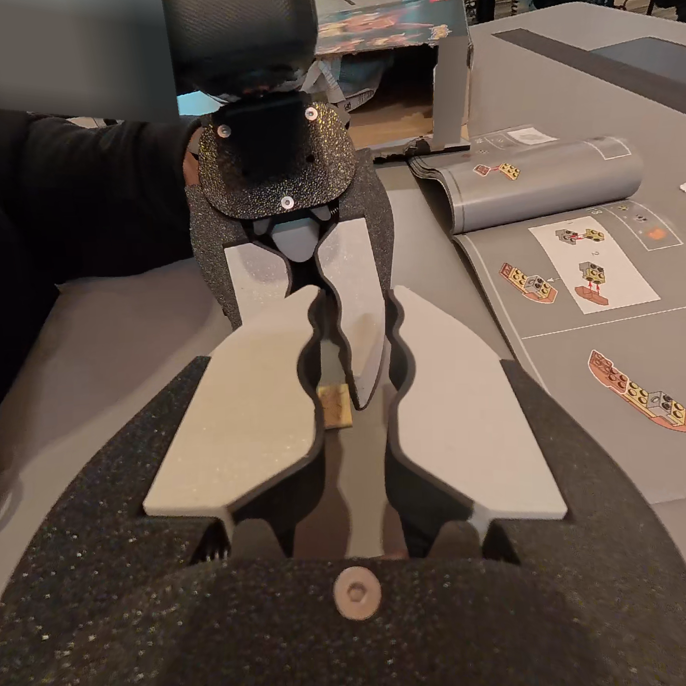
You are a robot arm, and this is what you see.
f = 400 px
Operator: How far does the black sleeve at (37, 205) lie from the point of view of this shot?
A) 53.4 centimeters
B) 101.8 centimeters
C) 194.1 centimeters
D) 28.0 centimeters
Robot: D) 28.0 centimeters
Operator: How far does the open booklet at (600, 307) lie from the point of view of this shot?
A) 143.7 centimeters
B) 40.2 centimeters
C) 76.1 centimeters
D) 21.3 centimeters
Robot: D) 21.3 centimeters
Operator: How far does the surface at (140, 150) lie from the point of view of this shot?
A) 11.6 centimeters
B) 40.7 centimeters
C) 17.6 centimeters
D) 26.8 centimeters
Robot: D) 26.8 centimeters
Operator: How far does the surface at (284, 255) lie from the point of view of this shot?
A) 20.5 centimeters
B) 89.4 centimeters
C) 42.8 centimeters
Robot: A) 20.5 centimeters
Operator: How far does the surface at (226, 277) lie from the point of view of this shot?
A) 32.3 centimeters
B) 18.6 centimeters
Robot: B) 18.6 centimeters
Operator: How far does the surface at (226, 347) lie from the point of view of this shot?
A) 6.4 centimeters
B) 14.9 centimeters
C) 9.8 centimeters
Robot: C) 9.8 centimeters
